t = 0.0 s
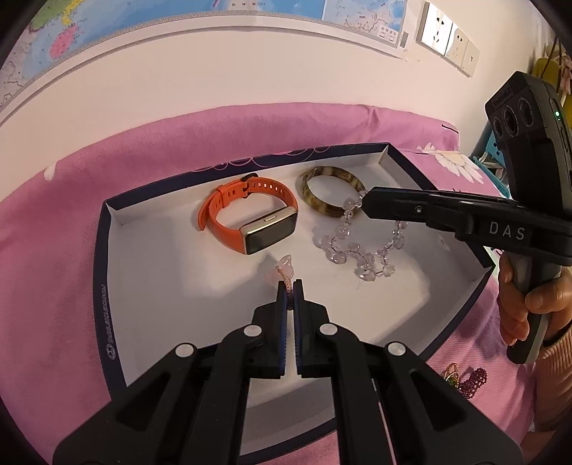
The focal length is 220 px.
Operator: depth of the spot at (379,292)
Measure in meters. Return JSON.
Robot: {"answer_m": 0.146}
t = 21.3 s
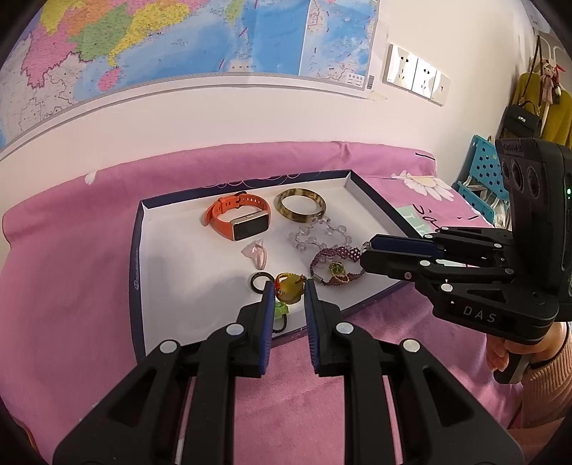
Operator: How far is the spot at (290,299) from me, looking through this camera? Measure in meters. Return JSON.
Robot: {"answer_m": 0.121}
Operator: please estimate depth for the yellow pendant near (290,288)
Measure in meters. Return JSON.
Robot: {"answer_m": 0.123}
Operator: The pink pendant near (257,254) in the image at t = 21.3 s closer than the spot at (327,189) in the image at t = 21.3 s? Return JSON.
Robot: {"answer": true}
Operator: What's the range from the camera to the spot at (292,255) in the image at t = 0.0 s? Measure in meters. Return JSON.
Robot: {"answer_m": 0.155}
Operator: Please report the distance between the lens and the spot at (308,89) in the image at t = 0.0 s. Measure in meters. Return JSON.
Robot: {"answer_m": 0.234}
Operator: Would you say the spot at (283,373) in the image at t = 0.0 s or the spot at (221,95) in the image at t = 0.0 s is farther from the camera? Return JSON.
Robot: {"answer": "spot at (221,95) in the image at t = 0.0 s"}
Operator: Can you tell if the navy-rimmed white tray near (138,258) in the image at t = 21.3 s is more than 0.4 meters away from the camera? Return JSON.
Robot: {"answer": false}
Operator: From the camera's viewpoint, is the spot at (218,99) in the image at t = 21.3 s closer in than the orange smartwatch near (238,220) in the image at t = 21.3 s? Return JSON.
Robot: {"answer": false}
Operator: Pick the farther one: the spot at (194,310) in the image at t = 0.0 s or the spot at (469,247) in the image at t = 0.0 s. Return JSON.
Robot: {"answer": "spot at (469,247) in the image at t = 0.0 s"}
